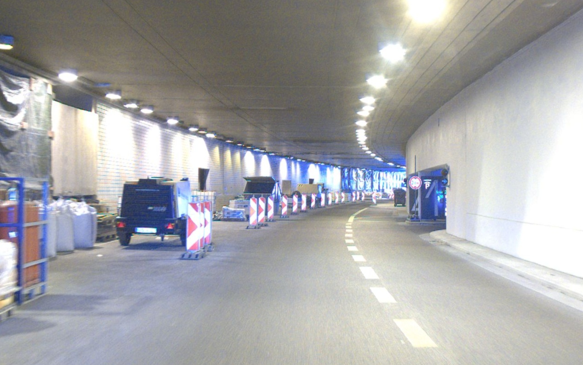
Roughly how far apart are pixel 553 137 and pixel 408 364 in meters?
8.52

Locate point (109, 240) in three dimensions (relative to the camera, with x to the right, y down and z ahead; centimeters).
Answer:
(-527, 161, 2177)

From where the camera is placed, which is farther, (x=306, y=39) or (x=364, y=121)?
(x=364, y=121)

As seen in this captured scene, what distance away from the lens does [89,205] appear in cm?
2353

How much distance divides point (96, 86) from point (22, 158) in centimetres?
445

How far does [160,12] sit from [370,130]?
2517 centimetres

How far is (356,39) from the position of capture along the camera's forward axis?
15.2 metres

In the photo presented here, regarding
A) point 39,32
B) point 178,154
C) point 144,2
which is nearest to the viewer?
point 144,2

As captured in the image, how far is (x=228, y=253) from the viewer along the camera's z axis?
1811 cm

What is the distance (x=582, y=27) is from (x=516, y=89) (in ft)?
13.1

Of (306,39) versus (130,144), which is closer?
(306,39)

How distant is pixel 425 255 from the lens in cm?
1771

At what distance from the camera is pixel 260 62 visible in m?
18.4

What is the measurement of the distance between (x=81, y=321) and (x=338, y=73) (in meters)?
12.3

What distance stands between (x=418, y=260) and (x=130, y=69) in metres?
8.74

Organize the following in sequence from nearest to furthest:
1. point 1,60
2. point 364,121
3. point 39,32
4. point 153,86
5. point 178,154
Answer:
point 39,32
point 1,60
point 153,86
point 364,121
point 178,154

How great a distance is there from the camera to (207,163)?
43001mm

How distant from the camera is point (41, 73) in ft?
63.5

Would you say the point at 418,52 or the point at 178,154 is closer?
the point at 418,52

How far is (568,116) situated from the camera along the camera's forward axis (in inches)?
516

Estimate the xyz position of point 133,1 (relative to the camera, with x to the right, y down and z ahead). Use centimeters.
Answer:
(-259, -284, 1236)

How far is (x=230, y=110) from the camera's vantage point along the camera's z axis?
29381 mm

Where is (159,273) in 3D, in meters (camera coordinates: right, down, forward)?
(-2.39, 1.58, 13.59)
